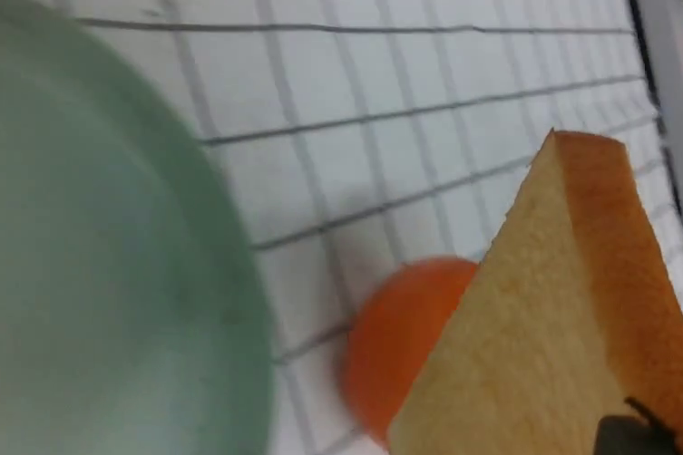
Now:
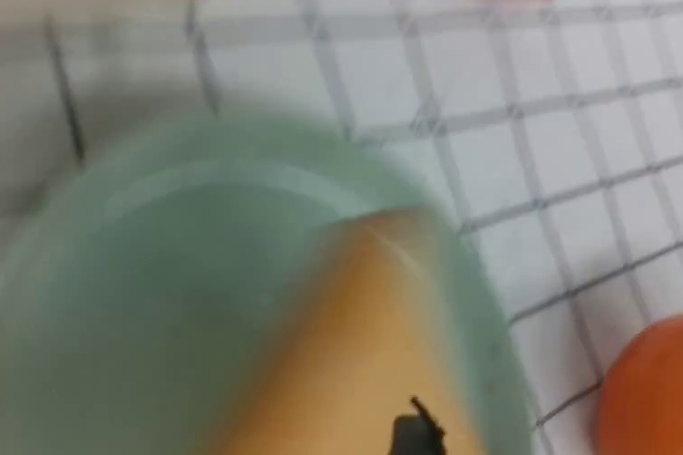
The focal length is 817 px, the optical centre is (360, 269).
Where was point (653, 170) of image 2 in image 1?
[411, 114]
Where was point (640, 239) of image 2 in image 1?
[397, 180]
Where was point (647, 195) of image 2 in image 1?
[405, 138]
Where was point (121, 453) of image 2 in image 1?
out of view
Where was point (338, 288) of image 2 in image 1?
moved
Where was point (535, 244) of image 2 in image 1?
[289, 174]
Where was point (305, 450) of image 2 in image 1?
moved
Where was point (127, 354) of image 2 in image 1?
out of view
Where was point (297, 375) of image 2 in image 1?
moved
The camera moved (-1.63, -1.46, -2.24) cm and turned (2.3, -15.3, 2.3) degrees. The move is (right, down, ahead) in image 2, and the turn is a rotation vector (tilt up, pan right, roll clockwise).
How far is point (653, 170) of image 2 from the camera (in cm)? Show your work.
In image 1: (411, 114)
Lens distortion: small
Corrected for the turn = (411, 114) rotated by (-2.3, 15.3, -2.3) degrees = (632, 134)
Shift in y = 134 - 170 = -36 px
Pixels from centre = 134 - 269 = -135 px
Depth = (focal length * move down - pixels from centre * move ahead) / shift = (817 * (-1.46) - (-135) * (-2.24)) / (-36) = (-1192.82 - 302.4) / (-36) = -1495.22 / (-36) = 41.5 cm
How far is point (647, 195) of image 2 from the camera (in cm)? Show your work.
In image 1: (405, 138)
Lens distortion: small
Corrected for the turn = (405, 138) rotated by (-2.3, 15.3, -2.3) degrees = (627, 159)
Shift in y = 159 - 195 = -36 px
Pixels from centre = 159 - 269 = -110 px
Depth = (focal length * move down - pixels from centre * move ahead) / shift = (817 * (-1.46) - (-110) * (-2.24)) / (-36) = (-1192.82 - 246.4) / (-36) = -1439.22 / (-36) = 40.0 cm
